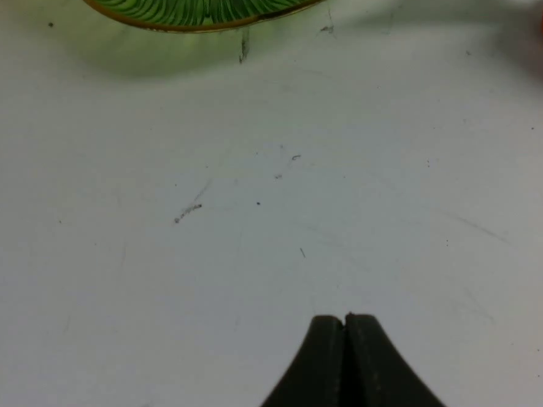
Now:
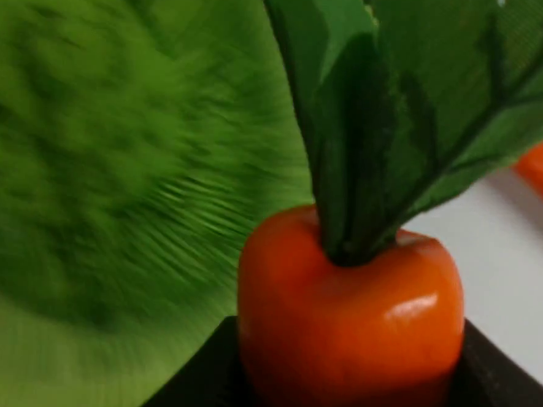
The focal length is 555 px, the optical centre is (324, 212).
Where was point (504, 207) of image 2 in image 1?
out of view
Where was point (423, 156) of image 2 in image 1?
moved
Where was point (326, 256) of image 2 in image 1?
moved
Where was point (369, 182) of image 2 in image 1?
moved
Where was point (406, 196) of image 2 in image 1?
moved
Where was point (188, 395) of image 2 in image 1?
on the gripper
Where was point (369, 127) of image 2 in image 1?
out of view
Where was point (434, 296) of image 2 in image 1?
moved
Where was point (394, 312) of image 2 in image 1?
out of view
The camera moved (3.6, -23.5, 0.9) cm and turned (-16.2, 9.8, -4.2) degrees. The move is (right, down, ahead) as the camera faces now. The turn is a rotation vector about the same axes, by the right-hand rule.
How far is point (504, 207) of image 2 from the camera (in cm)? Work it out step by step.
Match in image 1: out of view, so can't triangulate
Depth ≈ 25.2 cm
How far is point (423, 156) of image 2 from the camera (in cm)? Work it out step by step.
Match in image 1: it moved, so can't triangulate
Depth ≈ 7.2 cm
